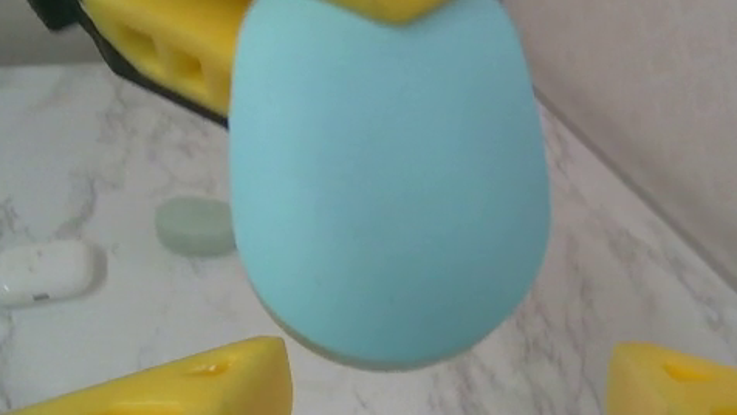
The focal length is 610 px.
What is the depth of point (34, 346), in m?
0.374
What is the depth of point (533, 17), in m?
0.828
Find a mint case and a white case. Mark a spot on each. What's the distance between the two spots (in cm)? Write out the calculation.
Mint case: pixel (195, 223), depth ≈ 45.3 cm
White case: pixel (42, 270), depth ≈ 39.8 cm
Difference across the image ≈ 8.2 cm
Depth difference = 45.3 - 39.8 = 5.5 cm
Distance = √(difference across the image² + depth difference²) = √(8.2² + 5.5²) = 9.9 cm
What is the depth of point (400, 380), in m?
0.411
